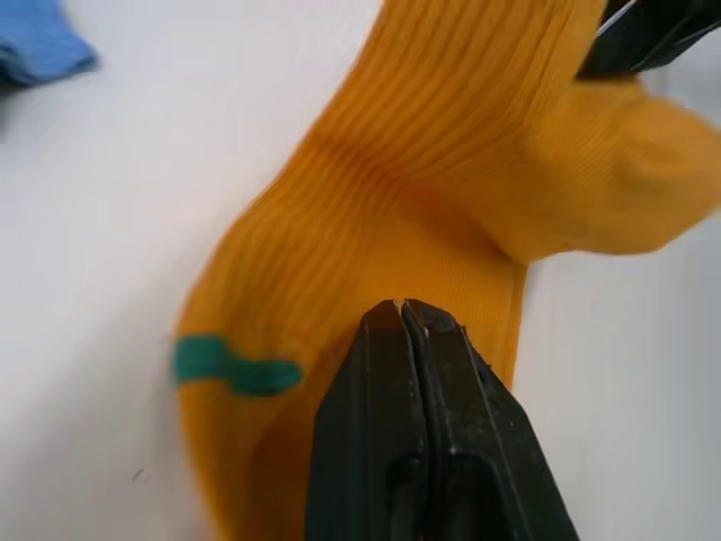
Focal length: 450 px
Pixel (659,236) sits 10.2 cm from the camera.
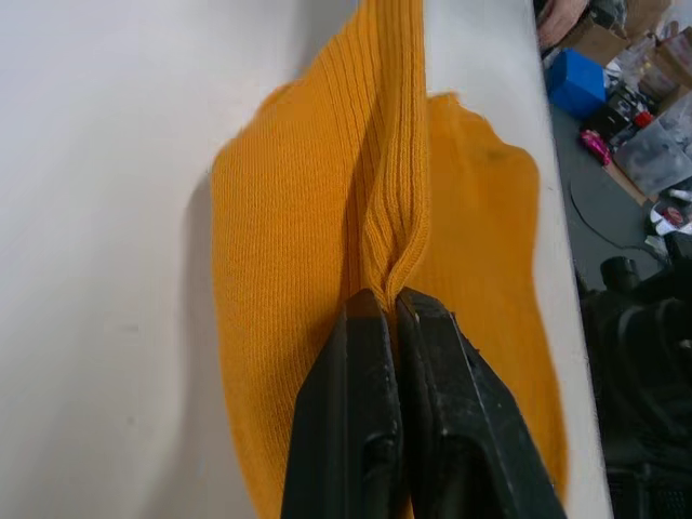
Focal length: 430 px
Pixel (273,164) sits 12.2 cm from the camera.
